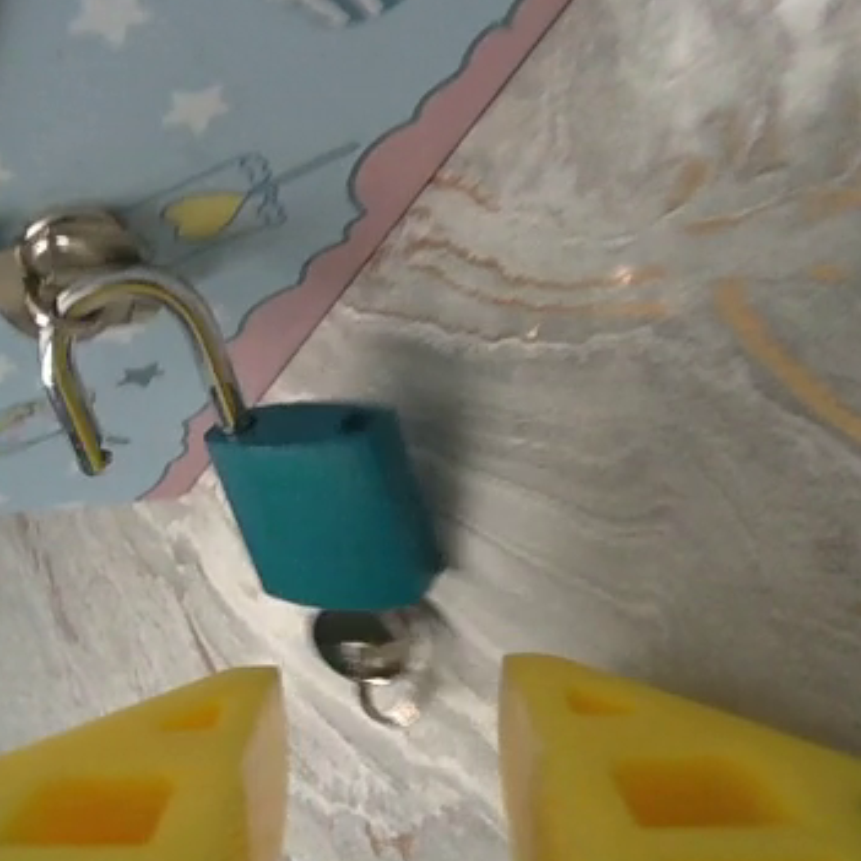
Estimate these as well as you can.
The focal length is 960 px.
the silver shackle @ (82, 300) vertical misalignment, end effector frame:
up 3.2 cm
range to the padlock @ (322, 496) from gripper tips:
2.9 cm
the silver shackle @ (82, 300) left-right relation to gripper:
left
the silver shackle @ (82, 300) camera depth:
10.2 cm
